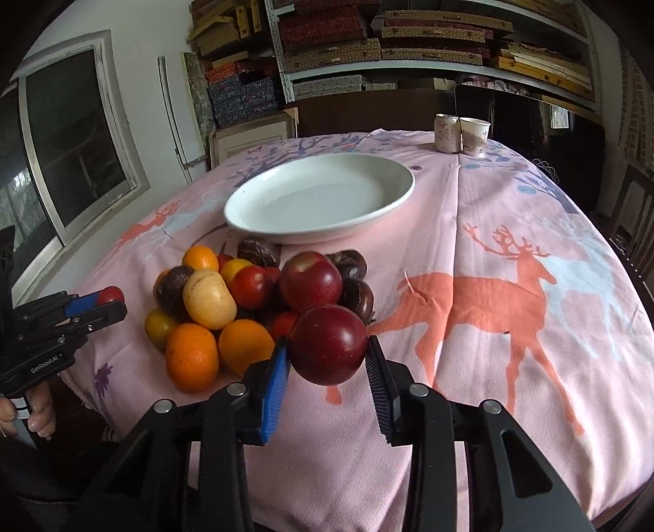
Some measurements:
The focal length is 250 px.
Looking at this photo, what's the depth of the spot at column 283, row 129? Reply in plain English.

Somewhere near 1243 mm.

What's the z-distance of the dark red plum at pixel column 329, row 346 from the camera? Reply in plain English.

Close to 101 mm.

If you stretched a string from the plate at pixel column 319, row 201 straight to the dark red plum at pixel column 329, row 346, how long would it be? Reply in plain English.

They're about 277 mm apart.

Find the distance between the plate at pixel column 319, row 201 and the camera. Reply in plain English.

Looks like 341 mm.

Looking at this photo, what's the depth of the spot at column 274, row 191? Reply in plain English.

386 mm from the camera.

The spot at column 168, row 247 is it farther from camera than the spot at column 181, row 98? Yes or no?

No.

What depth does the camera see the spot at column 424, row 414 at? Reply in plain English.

About 62 mm from the camera.

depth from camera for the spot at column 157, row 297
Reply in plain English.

160 mm.

